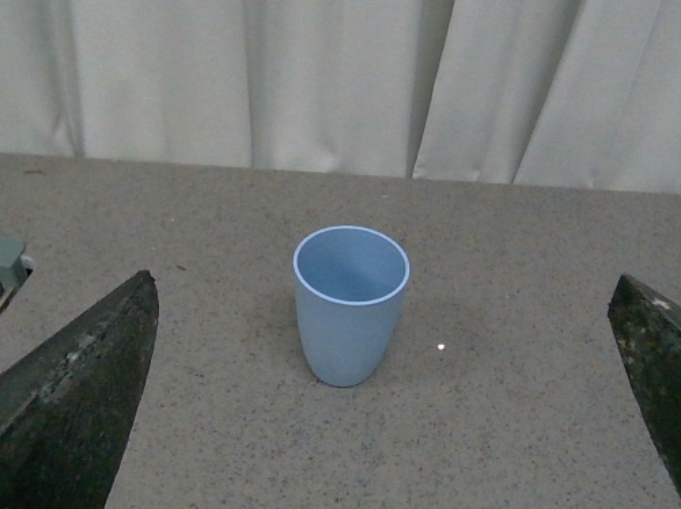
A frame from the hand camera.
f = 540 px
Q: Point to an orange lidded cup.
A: Can't see any orange lidded cup.
Q: Could you estimate how far the blue cup near [350, 304] is from the fingertips of the gripper (centimetres)?
A: 23.7 cm.
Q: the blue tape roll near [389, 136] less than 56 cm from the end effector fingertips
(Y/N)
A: Not in frame.
